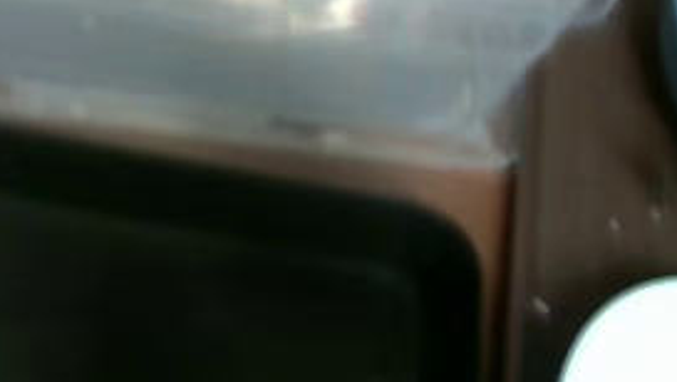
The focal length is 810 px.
**What's nearer the camera in this picture, pixel (244, 380) or pixel (256, 145)?**
pixel (244, 380)

**What's nearer the camera in this picture, pixel (591, 199) or pixel (88, 276)?**
pixel (88, 276)

**What's nearer the camera in this picture, pixel (512, 182) or pixel (117, 13)?**
pixel (117, 13)

**Could you estimate how far pixel (484, 43) is from the camera (cm)? A rough figure will do.**
28

**Roughly how far is pixel (256, 145) from pixel (591, 199) in the actual scene (cm)? A rough figure will do.**
14

